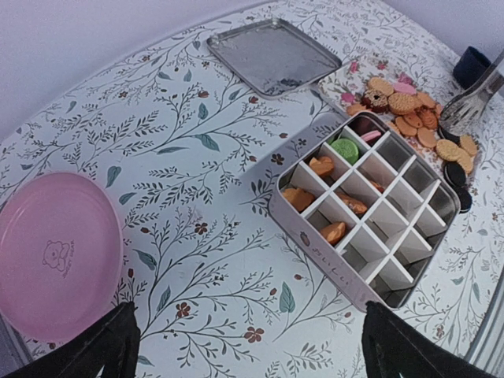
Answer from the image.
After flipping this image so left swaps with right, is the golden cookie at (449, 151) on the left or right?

left

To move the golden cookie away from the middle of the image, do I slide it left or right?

right

